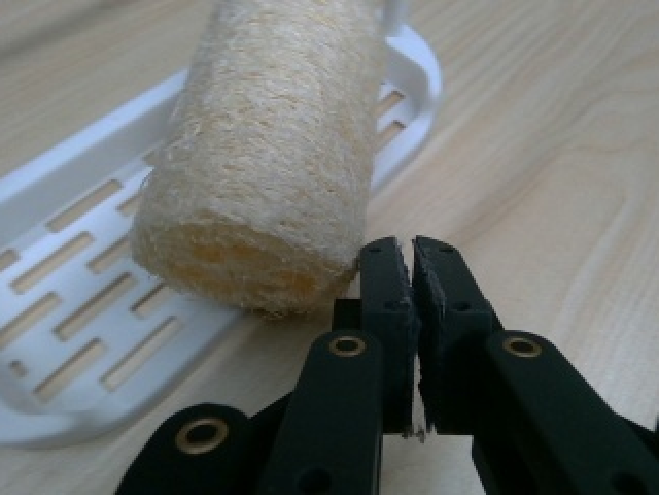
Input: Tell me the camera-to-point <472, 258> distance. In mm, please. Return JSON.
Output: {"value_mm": 134}
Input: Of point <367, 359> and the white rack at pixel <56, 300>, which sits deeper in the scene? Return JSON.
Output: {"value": "white rack at pixel <56, 300>"}
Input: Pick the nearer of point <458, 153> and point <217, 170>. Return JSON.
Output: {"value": "point <217, 170>"}
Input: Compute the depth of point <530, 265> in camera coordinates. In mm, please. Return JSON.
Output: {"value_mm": 134}
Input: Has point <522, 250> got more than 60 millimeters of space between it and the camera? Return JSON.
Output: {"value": true}
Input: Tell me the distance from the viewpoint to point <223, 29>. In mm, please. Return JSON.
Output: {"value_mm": 107}
